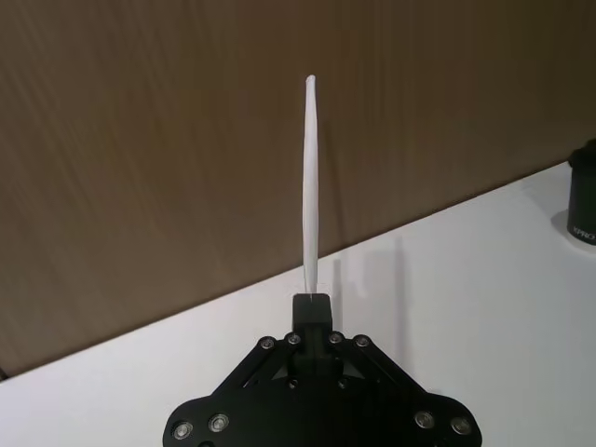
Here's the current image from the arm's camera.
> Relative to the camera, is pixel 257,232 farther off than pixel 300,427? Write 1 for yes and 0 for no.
1
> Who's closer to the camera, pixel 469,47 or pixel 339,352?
pixel 339,352
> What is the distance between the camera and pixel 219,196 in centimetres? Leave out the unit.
36.9
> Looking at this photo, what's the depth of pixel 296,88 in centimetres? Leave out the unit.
35.6
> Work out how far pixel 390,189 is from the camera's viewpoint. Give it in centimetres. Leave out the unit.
45.9
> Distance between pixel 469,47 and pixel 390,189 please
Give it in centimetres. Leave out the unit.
18.6
